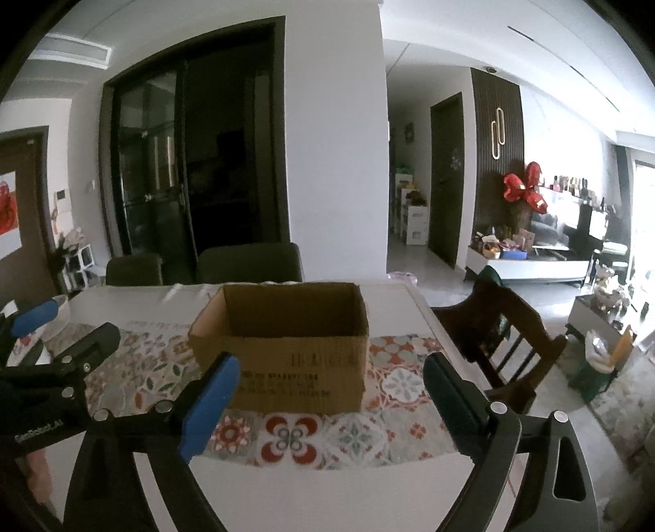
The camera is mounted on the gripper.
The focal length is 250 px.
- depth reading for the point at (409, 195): 3.6 metres
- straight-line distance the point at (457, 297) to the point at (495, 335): 1.7 metres
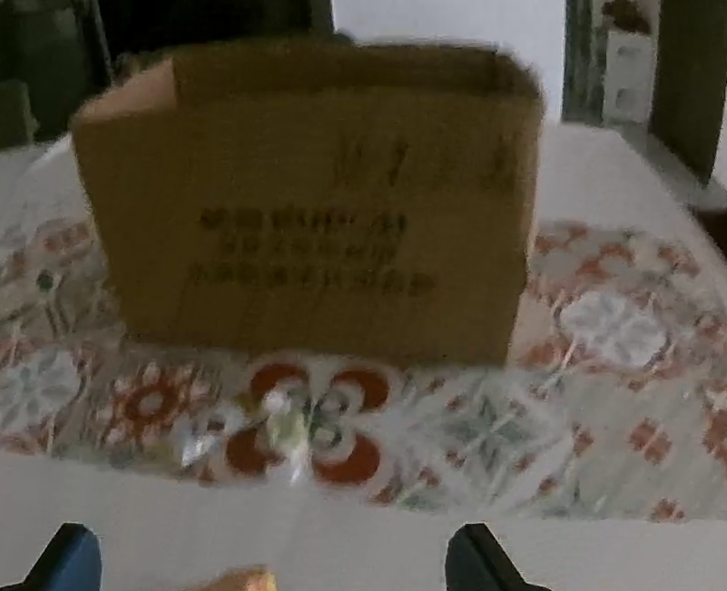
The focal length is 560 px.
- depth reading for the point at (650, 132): 3.1 metres
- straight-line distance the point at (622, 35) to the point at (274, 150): 3.5 metres
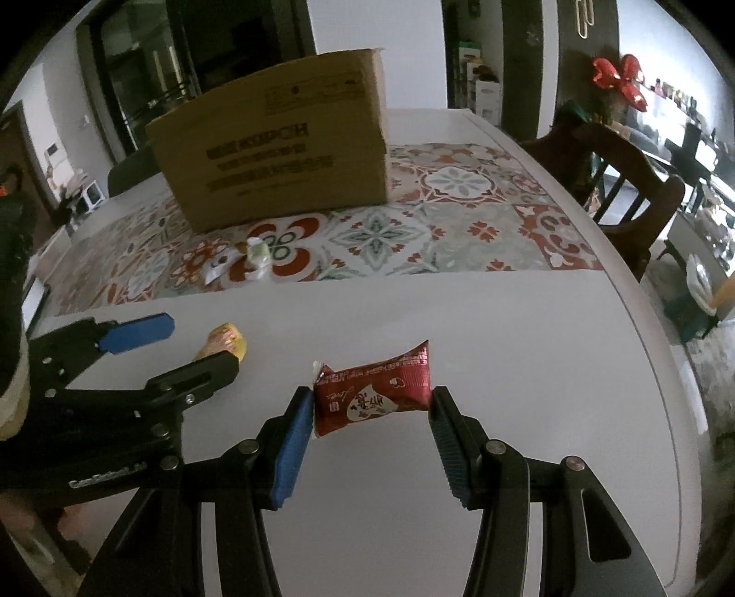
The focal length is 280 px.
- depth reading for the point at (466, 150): 0.3 metres
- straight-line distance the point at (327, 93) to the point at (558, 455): 0.3 metres
